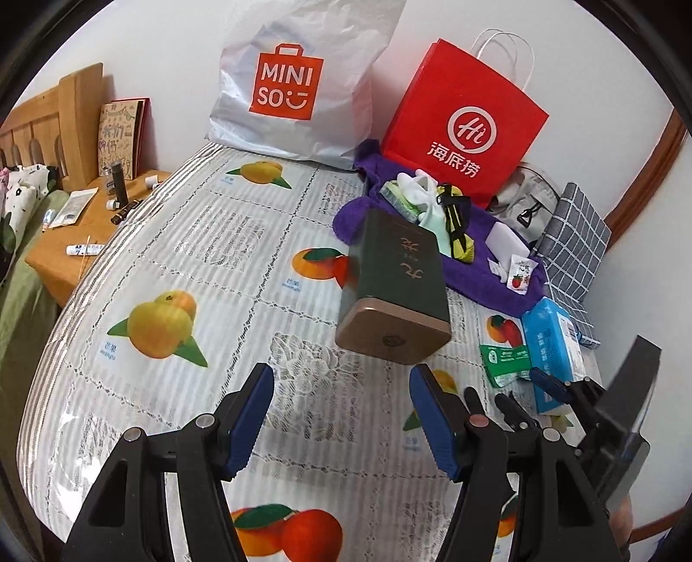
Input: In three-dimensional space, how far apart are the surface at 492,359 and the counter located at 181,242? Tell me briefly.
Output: They're about 35.9 cm apart.
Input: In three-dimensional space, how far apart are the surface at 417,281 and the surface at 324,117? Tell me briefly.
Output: They're about 24.7 cm apart.
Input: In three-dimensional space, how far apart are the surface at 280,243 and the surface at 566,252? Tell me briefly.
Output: They're about 54.1 cm apart.
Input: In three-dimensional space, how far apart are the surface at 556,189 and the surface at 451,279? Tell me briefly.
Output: They're about 36.8 cm apart.
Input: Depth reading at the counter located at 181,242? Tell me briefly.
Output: About 22.0 cm.
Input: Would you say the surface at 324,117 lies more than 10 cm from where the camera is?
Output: Yes.
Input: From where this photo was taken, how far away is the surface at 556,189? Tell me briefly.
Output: The depth is 37.0 cm.
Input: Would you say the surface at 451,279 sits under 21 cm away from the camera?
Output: No.
